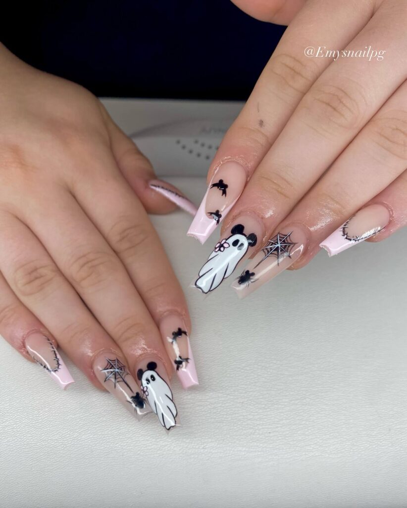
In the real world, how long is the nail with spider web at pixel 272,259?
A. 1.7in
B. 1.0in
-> B.
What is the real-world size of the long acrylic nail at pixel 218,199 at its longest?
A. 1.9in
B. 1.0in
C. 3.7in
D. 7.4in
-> B.
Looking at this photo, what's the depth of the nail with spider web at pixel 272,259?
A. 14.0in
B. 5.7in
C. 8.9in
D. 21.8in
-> C.
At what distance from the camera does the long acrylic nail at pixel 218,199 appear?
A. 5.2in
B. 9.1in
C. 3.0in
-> B.
